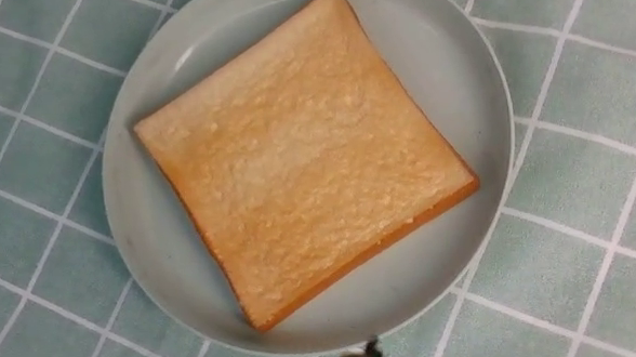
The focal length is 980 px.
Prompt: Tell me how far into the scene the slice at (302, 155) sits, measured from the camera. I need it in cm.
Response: 42.7 cm.

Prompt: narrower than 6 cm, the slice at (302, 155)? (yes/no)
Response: No.

